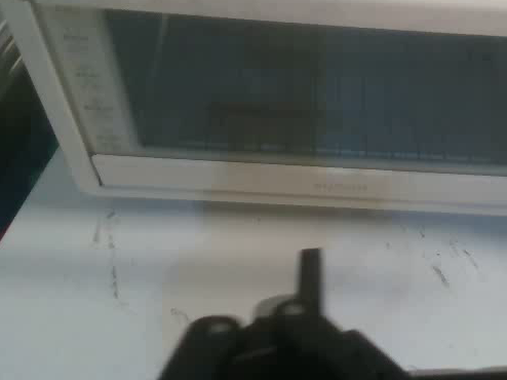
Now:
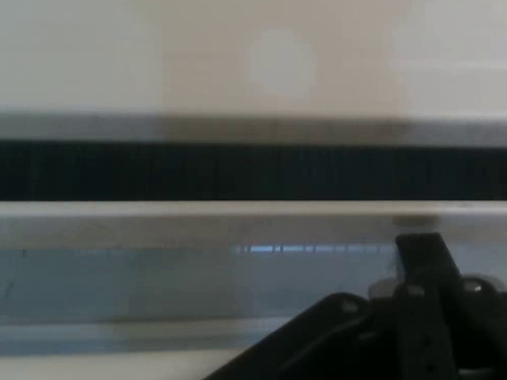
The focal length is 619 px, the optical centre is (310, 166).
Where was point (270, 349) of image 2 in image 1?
on the gripper
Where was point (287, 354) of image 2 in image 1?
on the gripper
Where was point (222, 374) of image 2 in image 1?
on the gripper
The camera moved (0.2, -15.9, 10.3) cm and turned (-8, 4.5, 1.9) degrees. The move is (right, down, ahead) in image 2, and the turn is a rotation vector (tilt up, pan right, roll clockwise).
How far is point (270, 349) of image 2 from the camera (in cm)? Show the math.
Match in image 1: it moves with the camera, so can't triangulate
Depth by eye ≈ 11.5 cm
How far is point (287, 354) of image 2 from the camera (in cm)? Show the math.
Match in image 1: it moves with the camera, so can't triangulate
Depth by eye ≈ 11.4 cm
